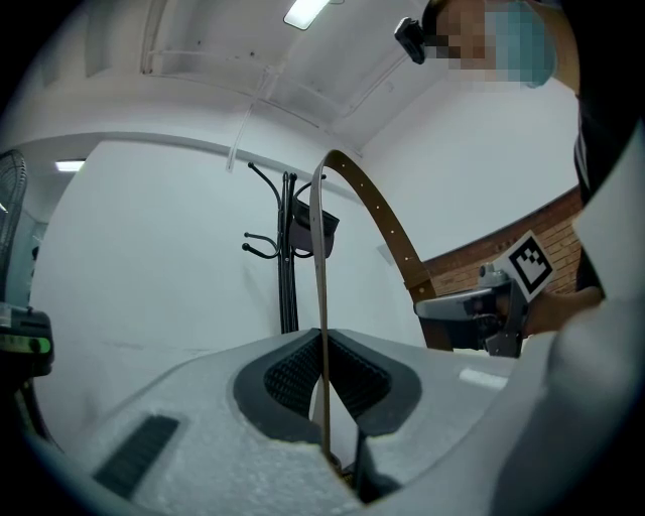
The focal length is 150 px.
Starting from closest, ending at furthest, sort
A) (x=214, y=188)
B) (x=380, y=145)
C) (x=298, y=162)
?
(x=214, y=188) → (x=298, y=162) → (x=380, y=145)

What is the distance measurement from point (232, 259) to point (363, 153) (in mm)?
2115

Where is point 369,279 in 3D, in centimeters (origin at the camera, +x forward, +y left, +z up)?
(111.7, -35.0, -18.0)

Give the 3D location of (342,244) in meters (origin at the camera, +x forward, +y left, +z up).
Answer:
(1.085, -0.137, 0.083)

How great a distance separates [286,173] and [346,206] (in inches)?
31.09

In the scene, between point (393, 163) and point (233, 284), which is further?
point (393, 163)

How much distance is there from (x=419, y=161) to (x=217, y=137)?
5.745 ft

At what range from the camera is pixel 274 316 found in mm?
655

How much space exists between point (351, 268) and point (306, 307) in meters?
0.438

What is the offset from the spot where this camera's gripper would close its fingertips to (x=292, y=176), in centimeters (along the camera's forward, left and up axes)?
(24.0, 8.4, 25.1)

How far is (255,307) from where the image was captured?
0.622m

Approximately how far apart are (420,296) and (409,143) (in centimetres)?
190.1

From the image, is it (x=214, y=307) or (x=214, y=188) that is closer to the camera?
(x=214, y=307)

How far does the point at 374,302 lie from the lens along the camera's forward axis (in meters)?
1.058

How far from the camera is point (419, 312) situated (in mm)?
186

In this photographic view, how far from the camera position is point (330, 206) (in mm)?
1168

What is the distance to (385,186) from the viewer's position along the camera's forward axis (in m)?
1.532

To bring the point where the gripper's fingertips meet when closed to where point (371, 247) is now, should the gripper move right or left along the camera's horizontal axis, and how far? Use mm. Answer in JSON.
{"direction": "right", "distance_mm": 411}

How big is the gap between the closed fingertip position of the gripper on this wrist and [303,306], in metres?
0.689

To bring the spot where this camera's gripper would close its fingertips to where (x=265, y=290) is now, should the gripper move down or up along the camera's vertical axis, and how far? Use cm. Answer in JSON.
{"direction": "down", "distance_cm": 11.0}

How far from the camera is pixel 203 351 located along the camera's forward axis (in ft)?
1.435

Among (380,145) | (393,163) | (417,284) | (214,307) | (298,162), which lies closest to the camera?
(417,284)

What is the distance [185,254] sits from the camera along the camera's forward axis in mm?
518

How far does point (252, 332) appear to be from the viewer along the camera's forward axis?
57.6 cm

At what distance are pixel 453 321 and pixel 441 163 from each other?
1.595 metres

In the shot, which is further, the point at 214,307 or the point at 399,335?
the point at 399,335

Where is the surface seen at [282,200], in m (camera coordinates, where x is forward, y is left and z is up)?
(0.532, 0.149, 0.207)
